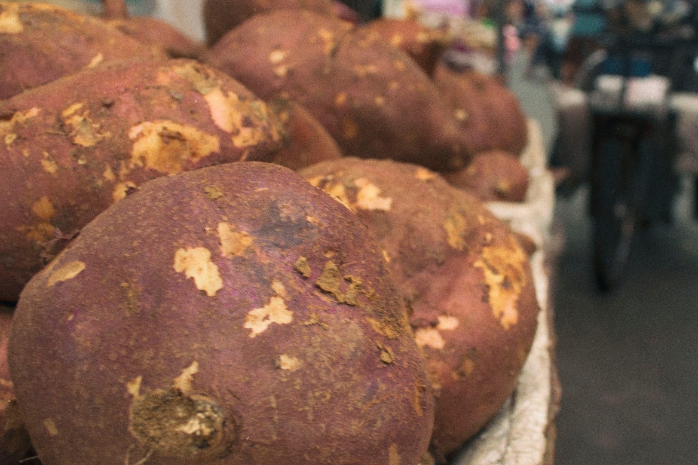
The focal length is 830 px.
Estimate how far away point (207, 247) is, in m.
1.14
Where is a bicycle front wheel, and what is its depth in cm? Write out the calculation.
Position in the image: (613, 209)
Edge pixels: (609, 291), (617, 137)
Apparent size = √((617 - 609)² + (291 - 137)²) = 154 px
True size ≈ 62.3 cm
Distance = focal length × true size / apparent size = 830 × 62.3 / 154 = 335.8 cm
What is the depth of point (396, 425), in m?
1.15
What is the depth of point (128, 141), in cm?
125.9
